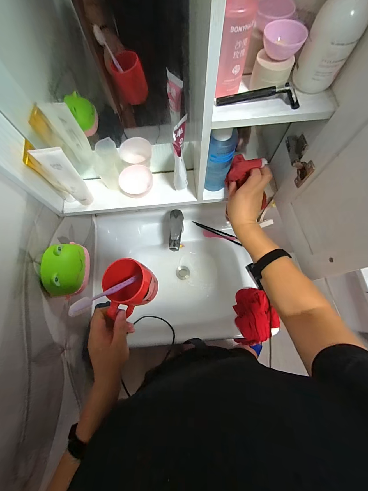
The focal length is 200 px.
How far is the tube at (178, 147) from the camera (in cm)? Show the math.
Edges: (180, 119), (180, 190)
True size parallel to the image plane ≈ 15.3 cm
Size in the image = 190 − 119 = 71 px
Distance from the camera = focal length × true size ÷ size in the image = 200 × 15.3 ÷ 71 = 43.1 cm
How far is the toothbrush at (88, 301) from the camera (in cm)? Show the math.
Edges: (69, 316), (136, 276)
True size parallel to the image plane ≈ 14.0 cm
Size in the image = √((136 − 69)² + (316 − 276)²) = 78 px
Distance from the camera = focal length × true size ÷ size in the image = 200 × 14.0 ÷ 78 = 35.9 cm
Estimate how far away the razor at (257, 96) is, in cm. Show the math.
Edges: (215, 99), (299, 103)
True size parallel to the image plane ≈ 12.8 cm
Size in the image = √((299 − 215)² + (103 − 99)²) = 84 px
Distance from the camera = focal length × true size ÷ size in the image = 200 × 12.8 ÷ 84 = 30.5 cm
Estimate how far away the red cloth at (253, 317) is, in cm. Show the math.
Edges: (252, 287), (252, 345)
True size parallel to the image plane ≈ 18.8 cm
Size in the image = 345 − 287 = 58 px
Distance from the camera = focal length × true size ÷ size in the image = 200 × 18.8 ÷ 58 = 64.8 cm
